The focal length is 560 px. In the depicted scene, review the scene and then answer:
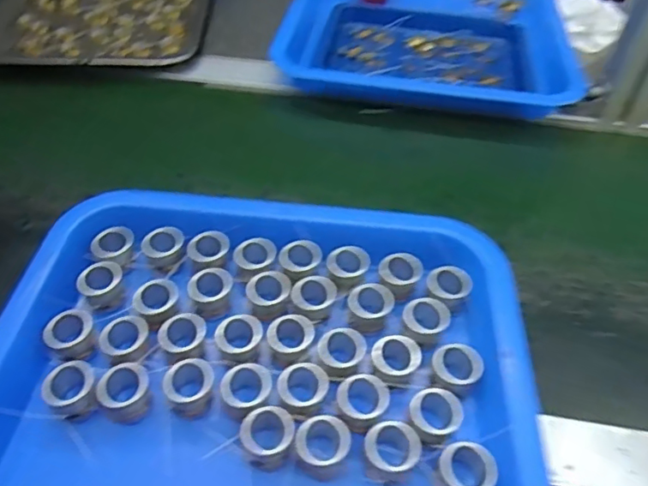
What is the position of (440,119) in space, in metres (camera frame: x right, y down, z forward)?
(0.112, -0.121, 0.534)

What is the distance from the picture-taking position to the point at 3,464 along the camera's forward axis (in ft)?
0.975

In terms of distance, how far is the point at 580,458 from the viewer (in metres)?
0.322

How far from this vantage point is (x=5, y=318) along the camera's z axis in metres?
0.318

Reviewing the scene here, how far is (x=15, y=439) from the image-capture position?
0.306 meters

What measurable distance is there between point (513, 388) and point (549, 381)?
5.7cm

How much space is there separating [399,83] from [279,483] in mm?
387

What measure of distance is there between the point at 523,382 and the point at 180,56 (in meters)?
0.428

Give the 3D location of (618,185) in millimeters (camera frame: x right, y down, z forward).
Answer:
(251, -50, 480)

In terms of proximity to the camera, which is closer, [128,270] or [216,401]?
[216,401]

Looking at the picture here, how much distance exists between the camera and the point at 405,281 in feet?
1.203

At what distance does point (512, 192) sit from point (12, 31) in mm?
530

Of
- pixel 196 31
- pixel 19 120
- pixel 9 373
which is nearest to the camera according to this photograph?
pixel 9 373

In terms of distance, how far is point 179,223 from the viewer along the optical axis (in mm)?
380

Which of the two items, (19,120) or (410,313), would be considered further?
(19,120)

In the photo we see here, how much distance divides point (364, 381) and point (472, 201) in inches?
7.89

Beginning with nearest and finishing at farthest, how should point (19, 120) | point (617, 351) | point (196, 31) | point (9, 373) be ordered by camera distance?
point (9, 373) → point (617, 351) → point (19, 120) → point (196, 31)

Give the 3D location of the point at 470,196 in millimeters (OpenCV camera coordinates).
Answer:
(120, -39, 460)

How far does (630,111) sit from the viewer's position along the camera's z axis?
51.3 cm

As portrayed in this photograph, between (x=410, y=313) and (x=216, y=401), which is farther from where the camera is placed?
(x=410, y=313)

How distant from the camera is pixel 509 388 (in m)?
0.312

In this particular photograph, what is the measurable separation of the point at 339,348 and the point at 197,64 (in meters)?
0.348

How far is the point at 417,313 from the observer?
0.351 metres
